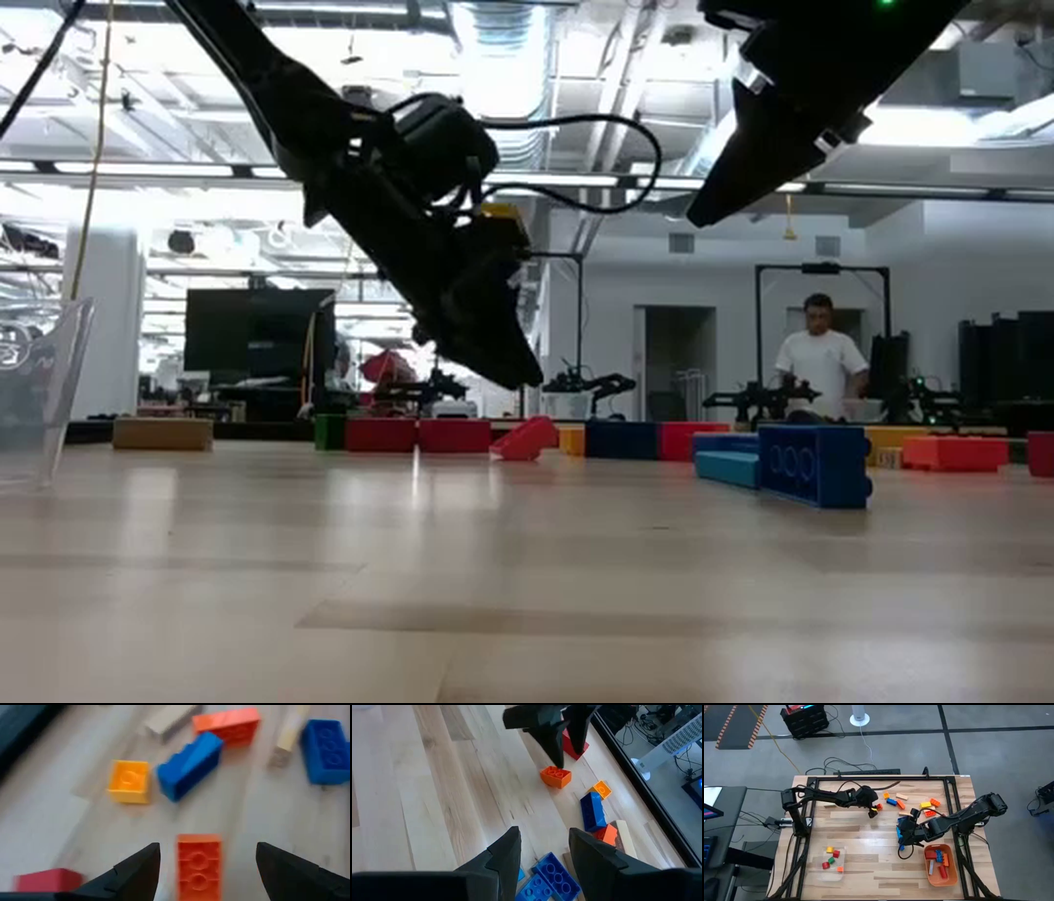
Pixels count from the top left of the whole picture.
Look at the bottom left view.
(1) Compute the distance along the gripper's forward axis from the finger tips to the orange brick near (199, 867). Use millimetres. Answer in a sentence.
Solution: Projected onto the approach axis, the distance from the fingertips to the orange brick near (199, 867) comes to 22 mm.
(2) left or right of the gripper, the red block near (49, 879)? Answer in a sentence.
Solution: To line up with the red block near (49, 879), the gripper must shift left.
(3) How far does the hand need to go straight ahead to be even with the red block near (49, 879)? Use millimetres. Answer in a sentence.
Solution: Projected onto the approach axis, the distance from the fingertips to the red block near (49, 879) comes to 11 mm.
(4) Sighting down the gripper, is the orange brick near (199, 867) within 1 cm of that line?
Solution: No.
